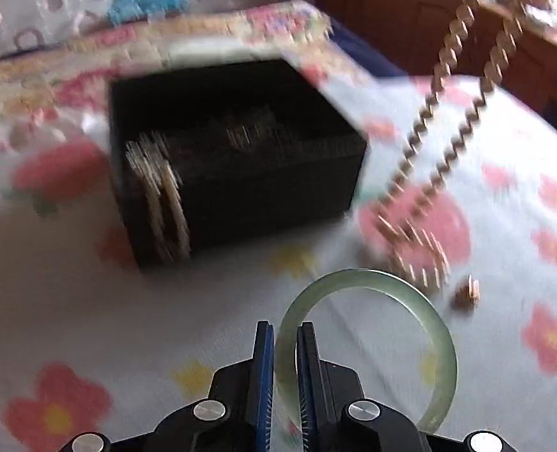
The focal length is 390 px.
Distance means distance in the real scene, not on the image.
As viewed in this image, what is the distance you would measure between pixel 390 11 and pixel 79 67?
1.36 meters

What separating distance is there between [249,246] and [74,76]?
40.66 inches

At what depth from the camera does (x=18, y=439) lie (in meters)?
0.12

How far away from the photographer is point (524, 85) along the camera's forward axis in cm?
111.5

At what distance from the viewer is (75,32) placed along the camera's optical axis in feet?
5.26

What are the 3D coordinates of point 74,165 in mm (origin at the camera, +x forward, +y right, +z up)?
(252, -145, 44)

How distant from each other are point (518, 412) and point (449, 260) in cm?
9.8

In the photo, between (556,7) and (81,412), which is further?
(556,7)

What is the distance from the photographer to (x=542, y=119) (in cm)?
109.7

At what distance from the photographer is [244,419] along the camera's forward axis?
0.07m

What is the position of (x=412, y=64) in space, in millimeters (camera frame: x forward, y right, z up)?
(1573, 590, 720)

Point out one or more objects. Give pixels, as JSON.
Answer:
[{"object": "black jewelry box", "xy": [236, 160]}, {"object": "pale green bangle", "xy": [439, 346]}]

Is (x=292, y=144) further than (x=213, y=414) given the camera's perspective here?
Yes

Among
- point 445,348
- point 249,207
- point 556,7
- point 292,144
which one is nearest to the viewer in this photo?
point 445,348

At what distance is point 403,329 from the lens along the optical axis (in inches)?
7.17

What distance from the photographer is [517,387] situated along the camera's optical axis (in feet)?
0.52

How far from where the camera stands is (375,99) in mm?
347

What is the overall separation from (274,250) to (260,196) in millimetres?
36
